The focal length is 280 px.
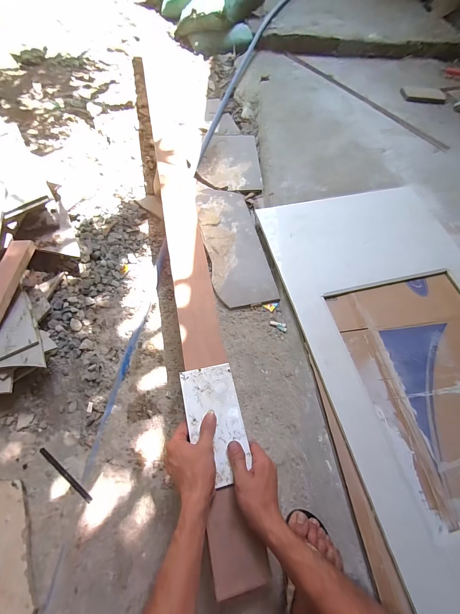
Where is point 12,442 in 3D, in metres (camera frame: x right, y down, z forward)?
(-0.463, 0.287, 0.594)

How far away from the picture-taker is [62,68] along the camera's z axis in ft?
4.605

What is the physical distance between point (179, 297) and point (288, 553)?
1.543 feet

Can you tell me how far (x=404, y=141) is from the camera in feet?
3.721

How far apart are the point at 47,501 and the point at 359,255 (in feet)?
2.986

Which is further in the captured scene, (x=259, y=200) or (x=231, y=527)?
(x=259, y=200)

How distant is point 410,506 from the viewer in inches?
21.40

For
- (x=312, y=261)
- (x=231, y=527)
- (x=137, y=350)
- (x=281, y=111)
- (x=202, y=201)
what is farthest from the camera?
(x=281, y=111)

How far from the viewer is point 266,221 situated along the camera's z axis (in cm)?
86.9

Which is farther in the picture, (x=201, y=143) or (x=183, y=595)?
(x=201, y=143)

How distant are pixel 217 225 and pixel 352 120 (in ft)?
2.566

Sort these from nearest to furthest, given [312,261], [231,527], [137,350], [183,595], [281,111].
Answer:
[183,595]
[231,527]
[137,350]
[312,261]
[281,111]

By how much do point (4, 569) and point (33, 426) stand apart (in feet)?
0.778

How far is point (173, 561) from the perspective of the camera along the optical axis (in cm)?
35.0

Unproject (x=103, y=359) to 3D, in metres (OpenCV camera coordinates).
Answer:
(-0.315, 0.131, 0.695)

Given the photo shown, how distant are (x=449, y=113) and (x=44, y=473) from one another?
1.975m

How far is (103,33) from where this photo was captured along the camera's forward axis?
1.573m

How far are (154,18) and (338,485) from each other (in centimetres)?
237.1

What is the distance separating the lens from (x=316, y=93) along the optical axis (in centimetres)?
126.6

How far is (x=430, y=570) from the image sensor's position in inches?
19.80

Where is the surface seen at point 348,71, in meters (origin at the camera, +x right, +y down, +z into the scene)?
(0.599, -1.190, 1.419)

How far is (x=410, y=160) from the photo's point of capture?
1.092 m

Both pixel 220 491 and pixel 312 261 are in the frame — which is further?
pixel 312 261
